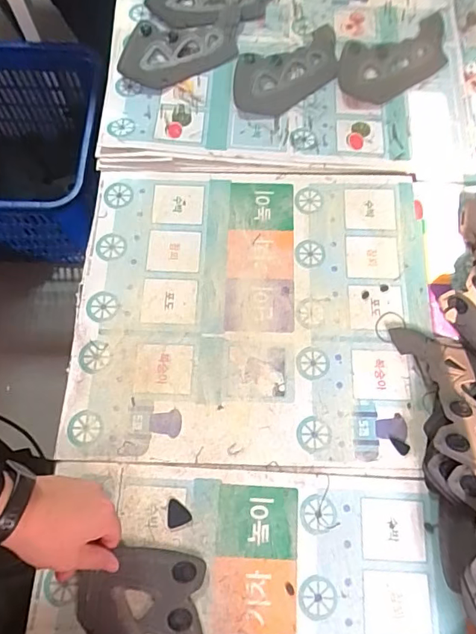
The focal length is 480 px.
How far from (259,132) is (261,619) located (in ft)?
2.05

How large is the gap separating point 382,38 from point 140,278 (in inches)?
23.24

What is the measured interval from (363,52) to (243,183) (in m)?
0.33

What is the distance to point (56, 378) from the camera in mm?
1345

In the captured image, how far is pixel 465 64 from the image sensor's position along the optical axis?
0.78m

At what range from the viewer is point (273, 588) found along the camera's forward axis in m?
0.49

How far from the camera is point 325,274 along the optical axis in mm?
621

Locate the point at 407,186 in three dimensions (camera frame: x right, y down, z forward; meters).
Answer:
(0.238, -0.183, 0.665)

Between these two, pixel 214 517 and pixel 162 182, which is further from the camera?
pixel 162 182

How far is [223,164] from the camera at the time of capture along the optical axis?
0.68 m

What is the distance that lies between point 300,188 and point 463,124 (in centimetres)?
28.7

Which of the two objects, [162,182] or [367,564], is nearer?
[367,564]

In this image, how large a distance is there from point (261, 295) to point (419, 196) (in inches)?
10.63

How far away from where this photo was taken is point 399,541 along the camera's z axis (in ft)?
1.65

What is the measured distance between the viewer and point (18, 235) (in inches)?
51.17

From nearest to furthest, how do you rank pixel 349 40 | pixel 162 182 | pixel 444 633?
pixel 444 633 < pixel 162 182 < pixel 349 40

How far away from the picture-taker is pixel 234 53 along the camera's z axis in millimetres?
770

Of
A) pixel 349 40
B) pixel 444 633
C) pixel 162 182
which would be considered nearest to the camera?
pixel 444 633

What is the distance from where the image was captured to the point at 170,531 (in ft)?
1.66

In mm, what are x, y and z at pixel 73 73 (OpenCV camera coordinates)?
(-465, -689, 1372)

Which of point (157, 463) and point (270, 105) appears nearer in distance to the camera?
point (157, 463)

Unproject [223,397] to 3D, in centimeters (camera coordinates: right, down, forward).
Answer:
(-1.6, 9.4, 55.8)

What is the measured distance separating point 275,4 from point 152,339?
0.64 m
